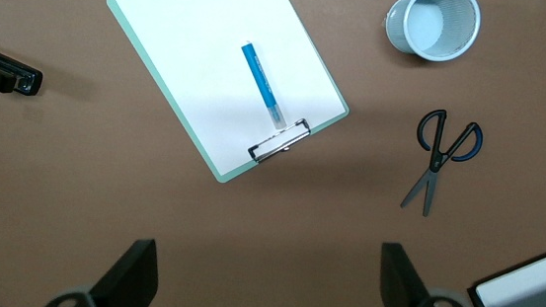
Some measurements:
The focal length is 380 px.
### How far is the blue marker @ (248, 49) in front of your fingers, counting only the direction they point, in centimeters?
37.7

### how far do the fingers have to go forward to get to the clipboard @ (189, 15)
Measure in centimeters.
38.7

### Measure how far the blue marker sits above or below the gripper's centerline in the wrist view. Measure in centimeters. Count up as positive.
+10.4

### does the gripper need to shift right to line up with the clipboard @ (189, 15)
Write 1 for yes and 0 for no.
0

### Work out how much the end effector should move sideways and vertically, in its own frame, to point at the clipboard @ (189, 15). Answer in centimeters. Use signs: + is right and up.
(-13.6, +15.2)

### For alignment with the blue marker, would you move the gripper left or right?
left

